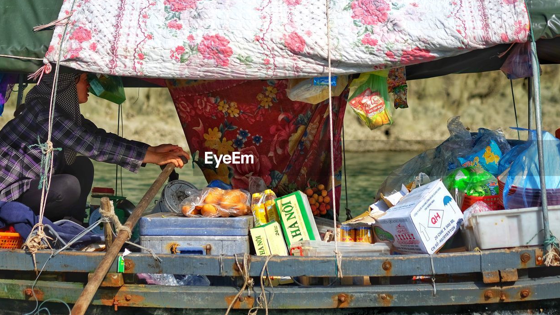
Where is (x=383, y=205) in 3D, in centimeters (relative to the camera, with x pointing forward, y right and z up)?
(343, 65, -30)

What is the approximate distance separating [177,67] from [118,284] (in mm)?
1197

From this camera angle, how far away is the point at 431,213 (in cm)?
285

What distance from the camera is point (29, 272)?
3.07 metres

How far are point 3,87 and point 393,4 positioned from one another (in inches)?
94.0

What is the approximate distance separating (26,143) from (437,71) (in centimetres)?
288

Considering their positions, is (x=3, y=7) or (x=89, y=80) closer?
(x=3, y=7)

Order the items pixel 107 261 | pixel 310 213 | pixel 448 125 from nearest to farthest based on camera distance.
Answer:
pixel 107 261 → pixel 310 213 → pixel 448 125

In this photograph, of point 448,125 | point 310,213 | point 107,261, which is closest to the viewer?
point 107,261

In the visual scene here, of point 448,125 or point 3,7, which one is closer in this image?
point 3,7

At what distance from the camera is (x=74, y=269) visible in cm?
293

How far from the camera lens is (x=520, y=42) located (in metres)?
2.81

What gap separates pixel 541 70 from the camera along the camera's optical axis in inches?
147

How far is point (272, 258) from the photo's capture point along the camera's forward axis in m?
2.85

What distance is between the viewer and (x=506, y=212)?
2.73 m

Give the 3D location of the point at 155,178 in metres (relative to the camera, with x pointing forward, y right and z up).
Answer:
(11.90, -2.72, -0.46)

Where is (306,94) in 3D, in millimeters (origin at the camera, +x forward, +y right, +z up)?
(3201, 157, 370)

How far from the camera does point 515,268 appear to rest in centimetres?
274

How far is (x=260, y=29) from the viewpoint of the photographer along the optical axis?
9.58ft

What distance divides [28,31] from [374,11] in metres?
1.92

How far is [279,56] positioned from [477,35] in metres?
1.02

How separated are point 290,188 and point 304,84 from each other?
1.13 meters

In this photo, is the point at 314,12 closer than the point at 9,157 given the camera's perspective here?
Yes
